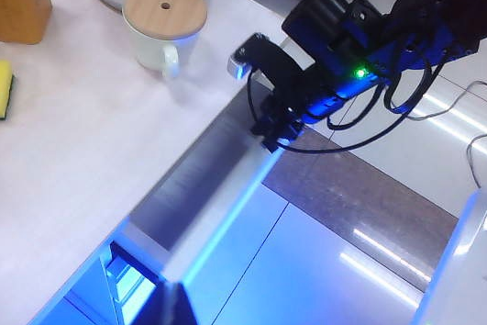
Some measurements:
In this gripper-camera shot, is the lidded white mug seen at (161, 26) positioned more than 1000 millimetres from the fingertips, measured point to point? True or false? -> false
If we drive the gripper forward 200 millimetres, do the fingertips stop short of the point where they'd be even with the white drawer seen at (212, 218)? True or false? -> true
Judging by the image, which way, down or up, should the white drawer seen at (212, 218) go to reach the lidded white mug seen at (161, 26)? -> up
